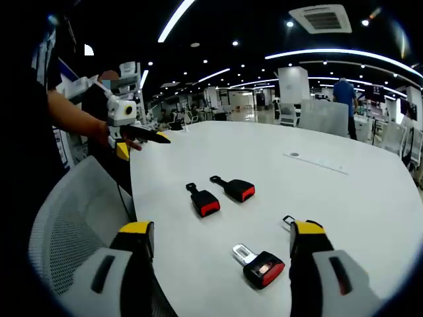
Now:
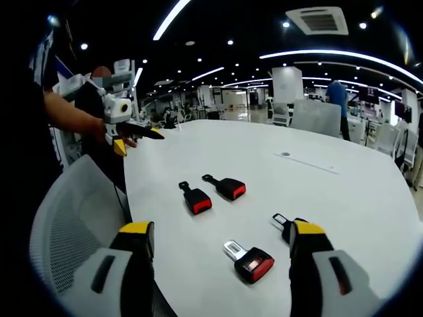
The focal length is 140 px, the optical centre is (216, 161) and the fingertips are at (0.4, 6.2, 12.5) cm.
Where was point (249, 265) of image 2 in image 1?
[259, 270]
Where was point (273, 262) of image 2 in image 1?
[283, 266]
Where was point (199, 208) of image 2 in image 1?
[207, 210]
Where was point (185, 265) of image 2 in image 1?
[191, 270]
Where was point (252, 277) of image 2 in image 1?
[261, 282]
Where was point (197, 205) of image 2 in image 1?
[205, 208]
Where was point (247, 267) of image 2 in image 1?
[257, 272]
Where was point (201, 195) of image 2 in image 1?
[209, 197]
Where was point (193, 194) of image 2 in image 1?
[200, 196]
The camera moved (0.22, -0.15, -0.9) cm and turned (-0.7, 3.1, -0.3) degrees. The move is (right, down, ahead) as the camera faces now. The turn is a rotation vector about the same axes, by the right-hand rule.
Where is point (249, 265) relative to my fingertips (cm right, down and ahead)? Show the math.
Match in image 1: (259, 270)
Lens distortion: too large to triangulate
Depth ≈ 15.5 cm
Right of the camera ≈ 4.7 cm
Down from the camera ≈ 14.8 cm
From the fingertips = (right, down, depth) − fingertips = (4.7, 14.8, 15.5) − (0.4, 6.2, 12.5) = (4.3, 8.6, 3.0) cm
Between the fingers? no
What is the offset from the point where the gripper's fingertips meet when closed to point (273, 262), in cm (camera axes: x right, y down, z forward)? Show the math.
Match in image 1: (283, 266)
Lens distortion: too large to triangulate
Depth ≈ 15.8 cm
Right of the camera ≈ 8.6 cm
Down from the camera ≈ 15.3 cm
From the fingertips = (right, down, depth) − fingertips = (8.6, 15.3, 15.8) − (0.4, 6.2, 12.5) = (8.2, 9.1, 3.3) cm
Between the fingers? no
